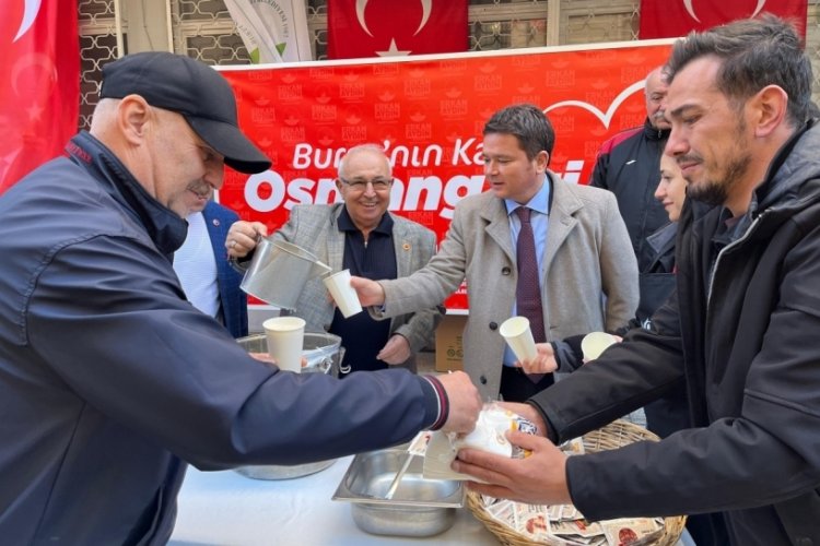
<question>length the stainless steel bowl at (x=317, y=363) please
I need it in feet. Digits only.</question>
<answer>1.0</answer>
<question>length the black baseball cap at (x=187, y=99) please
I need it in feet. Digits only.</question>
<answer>0.9</answer>
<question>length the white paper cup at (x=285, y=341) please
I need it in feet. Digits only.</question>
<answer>0.4</answer>
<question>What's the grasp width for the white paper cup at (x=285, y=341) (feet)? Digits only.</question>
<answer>0.2</answer>
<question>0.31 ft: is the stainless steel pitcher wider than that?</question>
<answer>yes</answer>
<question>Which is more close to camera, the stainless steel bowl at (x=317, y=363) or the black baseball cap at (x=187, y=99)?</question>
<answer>black baseball cap</answer>
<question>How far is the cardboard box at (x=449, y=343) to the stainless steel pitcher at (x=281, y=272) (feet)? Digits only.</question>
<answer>6.0</answer>
